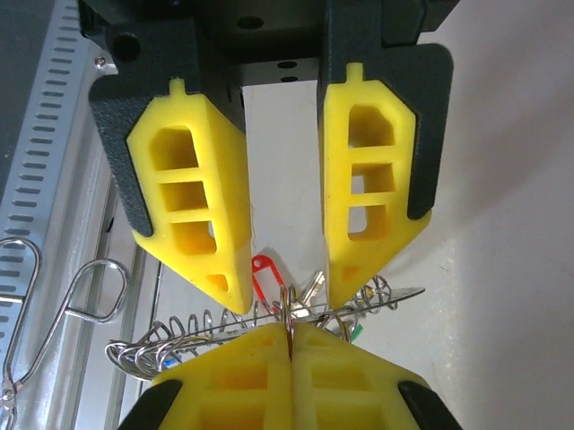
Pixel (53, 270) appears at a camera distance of 0.267 meters.
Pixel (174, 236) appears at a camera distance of 0.091 meters.
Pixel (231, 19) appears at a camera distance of 0.082 meters.
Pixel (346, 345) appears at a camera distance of 0.078 meters.
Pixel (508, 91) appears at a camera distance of 0.331 meters.
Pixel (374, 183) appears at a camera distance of 0.092 meters.
